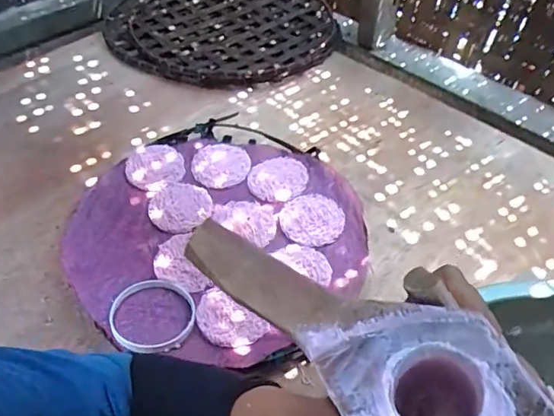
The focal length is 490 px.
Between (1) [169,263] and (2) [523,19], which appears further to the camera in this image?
(2) [523,19]

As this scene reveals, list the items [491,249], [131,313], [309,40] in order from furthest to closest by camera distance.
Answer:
[309,40] → [491,249] → [131,313]

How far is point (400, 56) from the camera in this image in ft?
2.984

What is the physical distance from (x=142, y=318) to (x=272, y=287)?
32.5 cm

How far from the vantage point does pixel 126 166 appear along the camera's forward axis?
2.142 ft

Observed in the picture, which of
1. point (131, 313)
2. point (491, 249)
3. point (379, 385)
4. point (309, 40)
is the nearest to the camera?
point (379, 385)

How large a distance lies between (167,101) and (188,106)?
4.1 centimetres

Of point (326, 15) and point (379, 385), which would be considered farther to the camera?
point (326, 15)

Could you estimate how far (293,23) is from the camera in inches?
35.23

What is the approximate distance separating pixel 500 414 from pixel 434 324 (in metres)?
0.039

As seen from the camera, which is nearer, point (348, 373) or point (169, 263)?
point (348, 373)

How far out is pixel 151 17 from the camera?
88.1 cm

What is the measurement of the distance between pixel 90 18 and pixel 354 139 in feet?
2.163

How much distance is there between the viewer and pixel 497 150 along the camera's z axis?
72.6cm

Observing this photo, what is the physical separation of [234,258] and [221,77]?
1.914 feet

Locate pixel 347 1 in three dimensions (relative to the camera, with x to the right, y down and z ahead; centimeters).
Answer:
(14.6, -43.3, 103.6)

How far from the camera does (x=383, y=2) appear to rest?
0.861 metres

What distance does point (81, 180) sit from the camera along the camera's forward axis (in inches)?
25.38

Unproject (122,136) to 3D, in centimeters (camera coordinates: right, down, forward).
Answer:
(-22.6, -10.5, 70.3)

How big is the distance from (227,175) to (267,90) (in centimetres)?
22.5

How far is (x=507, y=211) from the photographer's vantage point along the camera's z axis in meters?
0.658

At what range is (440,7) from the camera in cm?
89.2

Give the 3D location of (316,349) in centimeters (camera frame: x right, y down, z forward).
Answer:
(1.7, 6.1, 20.9)
